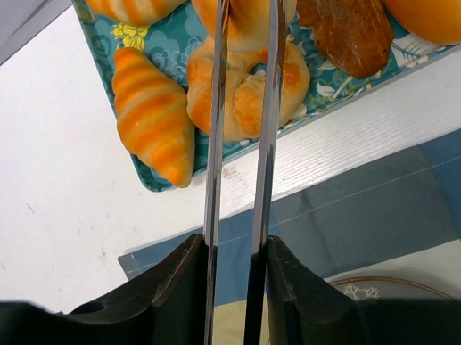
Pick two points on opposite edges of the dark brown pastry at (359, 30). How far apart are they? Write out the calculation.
True size ≈ 6.1 cm
Endpoints: (313, 30), (391, 30)
Size in the image = 391 - 313 = 78 px
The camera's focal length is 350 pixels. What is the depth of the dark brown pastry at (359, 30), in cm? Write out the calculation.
Distance = focal length × true size / size in the image = 350 × 6.1 / 78 = 27.4 cm
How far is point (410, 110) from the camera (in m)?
0.28
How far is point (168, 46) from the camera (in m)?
0.35
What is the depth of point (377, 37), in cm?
26.3
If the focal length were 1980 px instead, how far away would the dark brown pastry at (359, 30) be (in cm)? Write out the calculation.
Distance = focal length × true size / size in the image = 1980 × 6.1 / 78 = 154.8 cm
